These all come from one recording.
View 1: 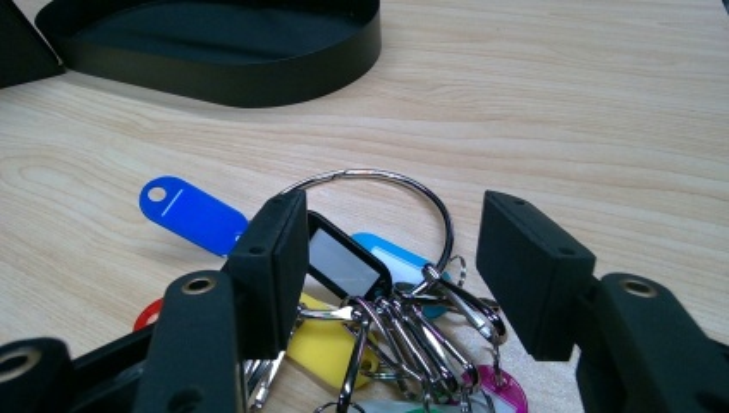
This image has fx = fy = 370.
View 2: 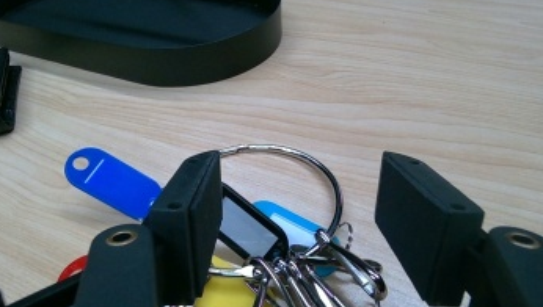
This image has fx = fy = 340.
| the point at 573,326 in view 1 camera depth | 0.07 metres |
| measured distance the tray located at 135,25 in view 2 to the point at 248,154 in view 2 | 0.20 metres |
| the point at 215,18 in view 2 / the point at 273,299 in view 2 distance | 0.27 metres |
